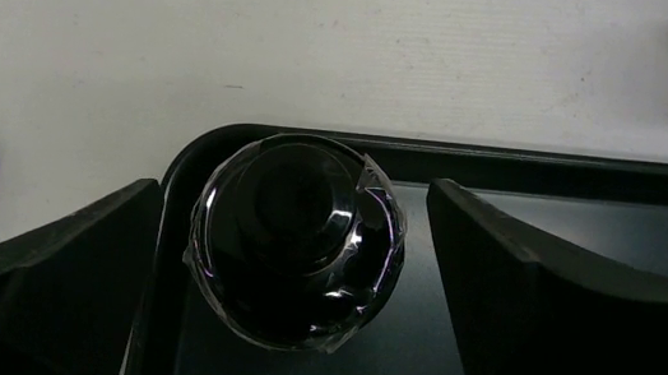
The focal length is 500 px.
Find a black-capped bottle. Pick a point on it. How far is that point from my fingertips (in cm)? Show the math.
Where the fingertips would meet: at (292, 191), depth ≈ 14.9 cm
Black-capped bottle: at (296, 237), depth ≈ 9.8 cm
Ahead = object depth - fingertip depth = 9.8 - 14.9 = -5.1 cm
Right of the fingertips ≈ 0.2 cm
Down from the fingertips ≈ 0.3 cm
Distance = √(ahead² + right² + down²) = √((-5.1)² + 0.2² + 0.3²) = 5.1 cm
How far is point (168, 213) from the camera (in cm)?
22.0
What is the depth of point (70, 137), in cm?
25.2
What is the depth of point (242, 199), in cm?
10.2
